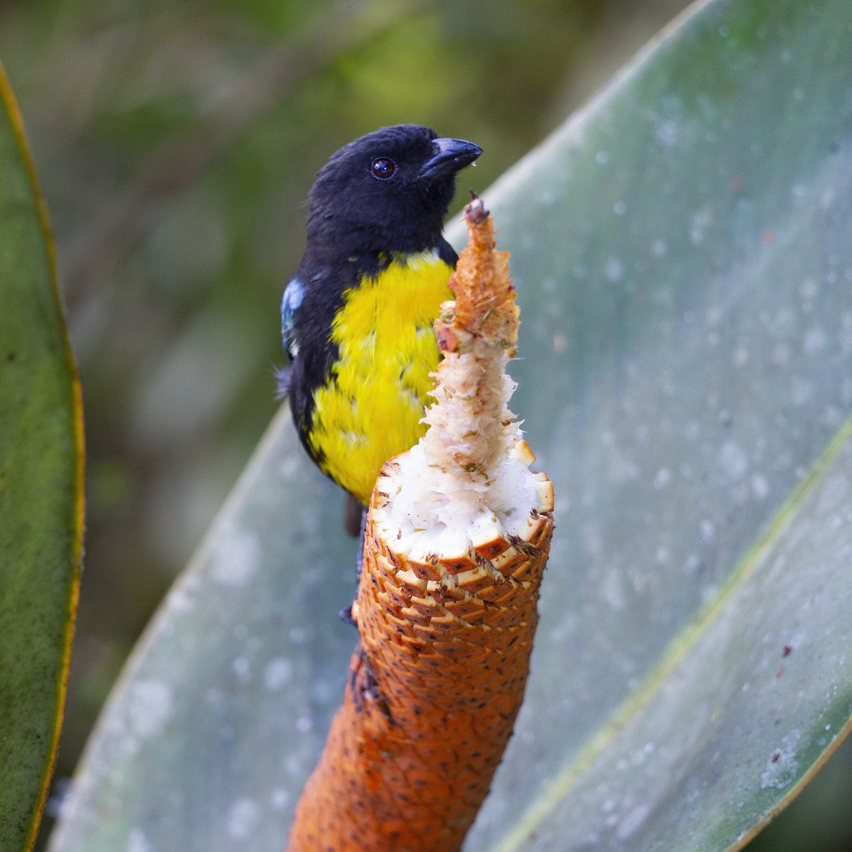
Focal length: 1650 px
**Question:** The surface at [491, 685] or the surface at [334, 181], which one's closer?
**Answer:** The nearer one is the surface at [491, 685].

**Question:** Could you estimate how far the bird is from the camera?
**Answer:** The camera is 0.372 m from the bird.

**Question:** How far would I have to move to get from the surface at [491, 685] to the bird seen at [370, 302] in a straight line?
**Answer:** Looks like 0.108 m.

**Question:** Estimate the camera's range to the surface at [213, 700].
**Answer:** I'd estimate 0.393 m.

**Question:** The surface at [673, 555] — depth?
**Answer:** About 0.363 m.

